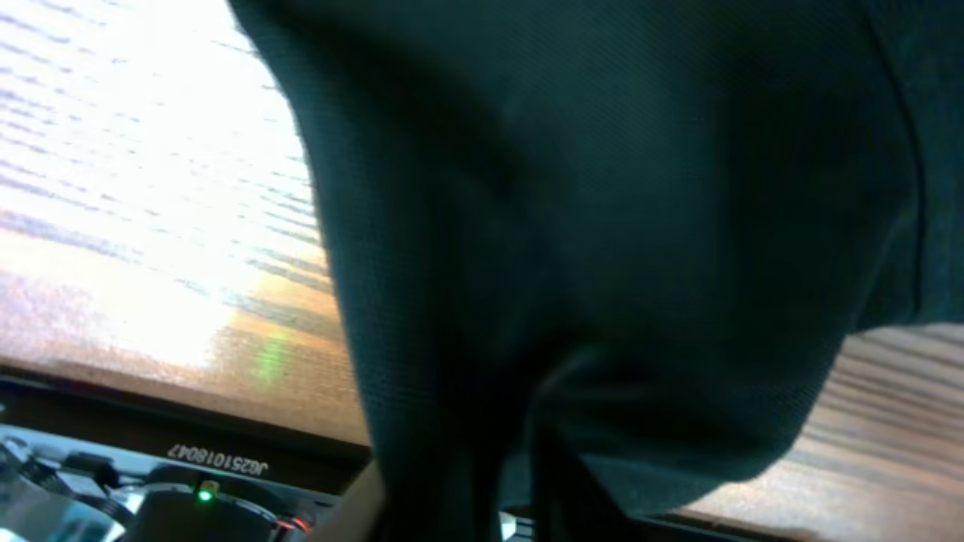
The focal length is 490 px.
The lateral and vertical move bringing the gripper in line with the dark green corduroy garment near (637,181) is 38 millimeters right and 40 millimeters up.
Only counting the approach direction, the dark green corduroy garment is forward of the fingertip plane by 43 millimeters.
